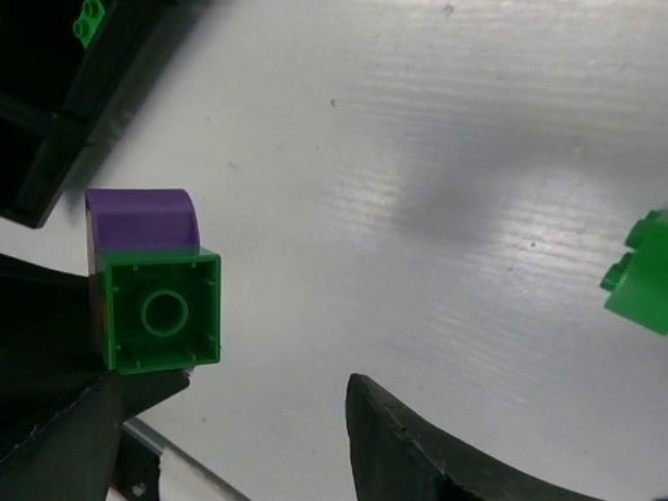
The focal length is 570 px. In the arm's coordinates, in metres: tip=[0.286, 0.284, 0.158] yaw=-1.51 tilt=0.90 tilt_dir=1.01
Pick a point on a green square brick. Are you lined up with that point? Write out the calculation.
Green square brick: pixel (160, 294)
Spot straight below the gripper: (481, 266)
Error right in the image ≈ -0.023 m
Error up in the image ≈ 0.020 m, after correcting for the viewing angle (in raw pixels, the point is below the landing spot)
Image right, in the arm's axes = (cos(yaw), sin(yaw)) = (cos(-1.51), sin(-1.51)) = (0.061, -0.998)
Image up, in the arm's axes = (-sin(yaw), cos(yaw)) = (0.998, 0.061)
Move = error right × image right + error up × image up = -0.023 × (0.061, -0.998) + 0.020 × (0.998, 0.061) = (0.019, 0.024) m
New position = tip + move = (0.286, 0.284) + (0.019, 0.024) = (0.305, 0.308) m
Distance to move = √(0.019² + 0.024²) = 0.031 m
Lined up (within 0.02 m)? 0.031 ≥ 0.02, so no
